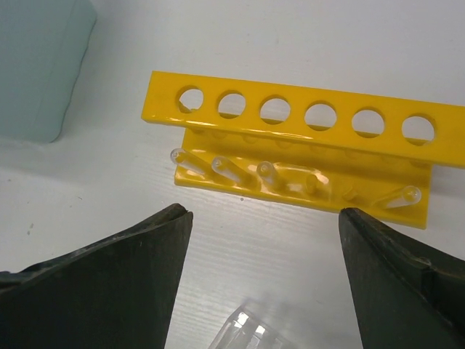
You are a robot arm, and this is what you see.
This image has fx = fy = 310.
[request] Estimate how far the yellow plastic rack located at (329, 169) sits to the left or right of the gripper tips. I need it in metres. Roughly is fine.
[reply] The side-to-side move that centers the gripper on the yellow plastic rack located at (329, 169) is 0.06 metres right.
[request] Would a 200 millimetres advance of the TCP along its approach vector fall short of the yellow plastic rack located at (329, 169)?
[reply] no
